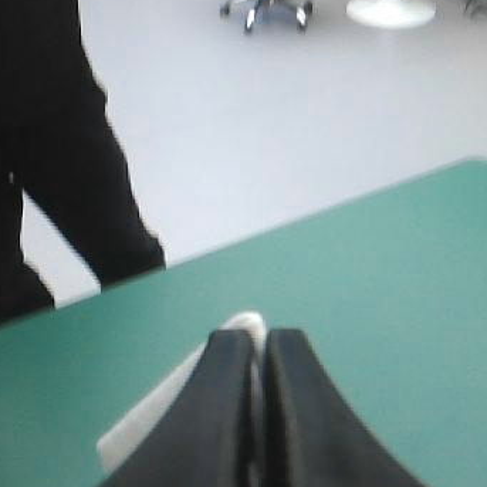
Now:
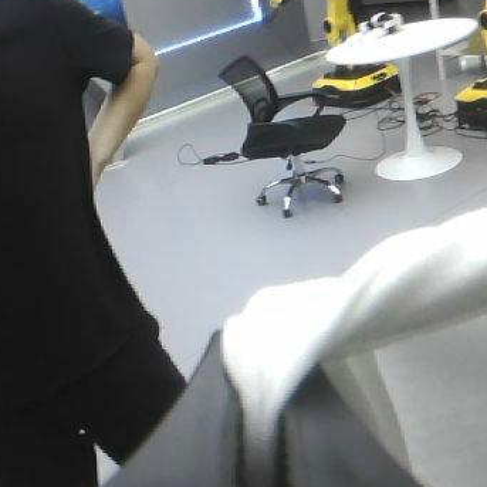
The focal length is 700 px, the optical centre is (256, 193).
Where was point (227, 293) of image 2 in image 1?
[170, 96]
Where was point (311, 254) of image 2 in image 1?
[262, 78]
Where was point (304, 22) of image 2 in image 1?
out of view
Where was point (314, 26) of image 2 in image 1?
out of view
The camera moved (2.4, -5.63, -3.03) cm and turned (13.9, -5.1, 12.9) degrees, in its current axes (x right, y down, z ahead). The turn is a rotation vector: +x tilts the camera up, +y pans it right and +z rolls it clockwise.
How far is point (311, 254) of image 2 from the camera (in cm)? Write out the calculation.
Match in image 1: (262, 78)
Lens distortion: small
Without the rotation = (262, 78) rotated by (-13.9, 5.1, -12.9) degrees = (317, 242)
Shift in y = 242 - 254 = -12 px
Pixels from centre = 242 - 193 = 49 px
Depth = (focal length * move down - pixels from centre * move ahead) / shift = (700 * (-5.63) - 49 * (-3.03)) / (-12) = (-3941 - (-148.47)) / (-12) = -3792.53 / (-12) = 316.0 cm
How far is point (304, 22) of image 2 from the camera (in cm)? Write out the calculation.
Match in image 1: out of view, so can't triangulate
Estimated depth: about 523.8 cm
